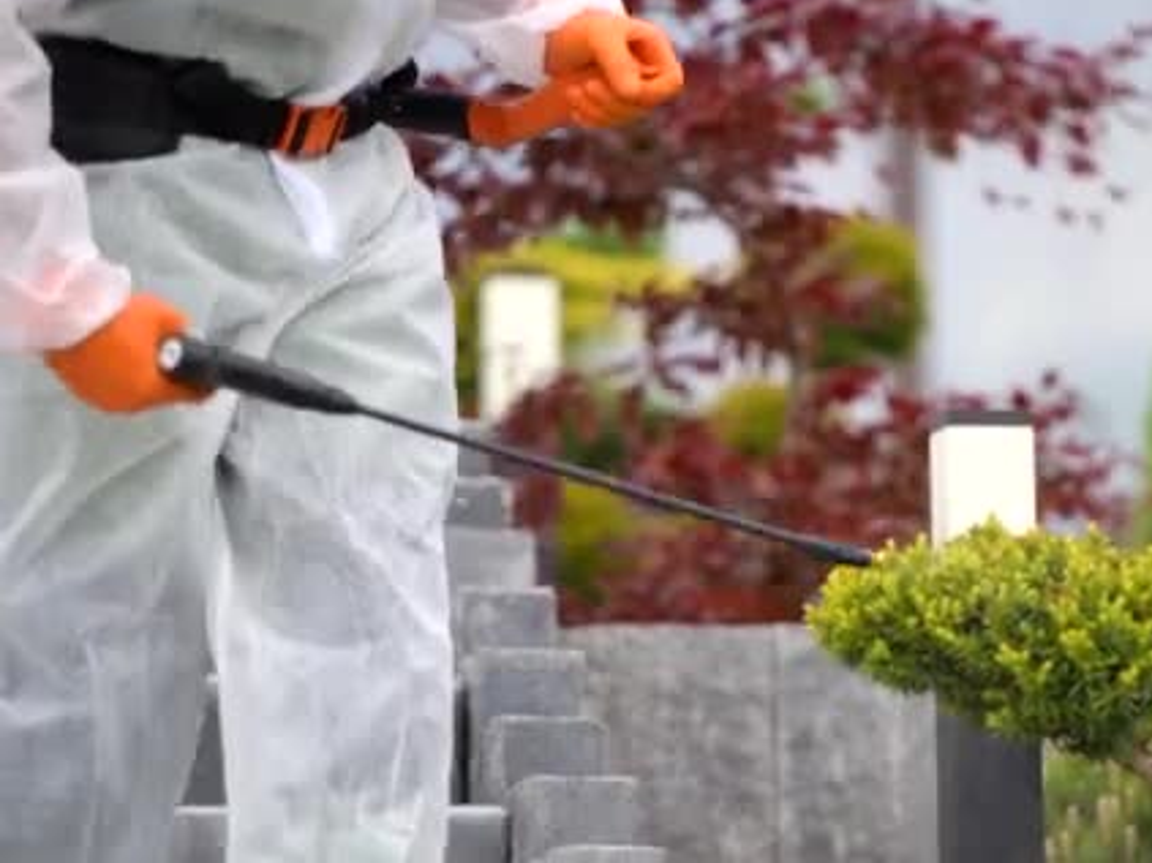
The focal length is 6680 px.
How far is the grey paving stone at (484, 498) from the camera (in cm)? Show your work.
Opposite edges: (449, 507), (512, 507)
Real size: about 10.1 cm
Apparent size = 512 - 449 = 63 px
Depth = focal length * real size / apparent size = 6680 * 10.1 / 63 = 1070.9 cm
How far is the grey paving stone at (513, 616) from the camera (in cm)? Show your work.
Opposite edges: (455, 621), (556, 613)
Real size: about 14.9 cm
Apparent size = sqrt((556 - 455)^2 + (621 - 613)^2) = 101 px
Depth = focal length * real size / apparent size = 6680 * 14.9 / 101 = 985.5 cm
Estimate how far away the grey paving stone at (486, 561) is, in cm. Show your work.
Opposite edges: (447, 557), (537, 557)
Real size: about 14.1 cm
Apparent size = 537 - 447 = 90 px
Depth = focal length * real size / apparent size = 6680 * 14.1 / 90 = 1046.5 cm
